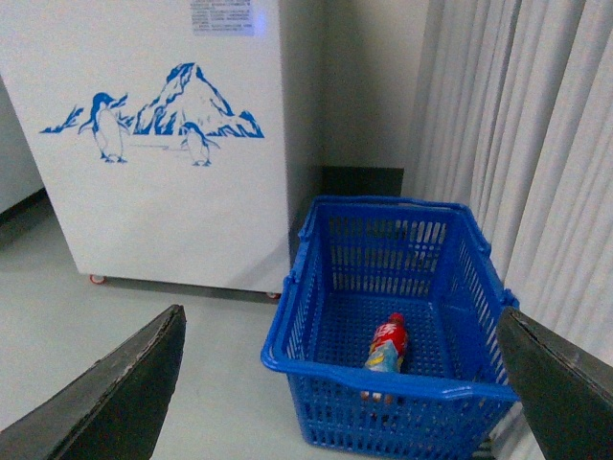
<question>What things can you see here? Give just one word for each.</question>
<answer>Crate, cabinet, drawing, wall, floor, gripper</answer>
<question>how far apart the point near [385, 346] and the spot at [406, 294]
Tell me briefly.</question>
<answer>Roughly 189 mm.</answer>
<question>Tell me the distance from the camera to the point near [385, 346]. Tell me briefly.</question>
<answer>Approximately 689 mm.</answer>
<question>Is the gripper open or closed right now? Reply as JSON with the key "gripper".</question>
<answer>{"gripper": "open"}</answer>
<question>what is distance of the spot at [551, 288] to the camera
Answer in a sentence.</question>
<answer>It's about 486 mm away.</answer>
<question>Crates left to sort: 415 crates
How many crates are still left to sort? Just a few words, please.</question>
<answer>415 crates left</answer>
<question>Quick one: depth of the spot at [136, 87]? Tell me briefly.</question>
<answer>Somewhere near 616 mm.</answer>
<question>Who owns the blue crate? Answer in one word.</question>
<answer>Unknown</answer>
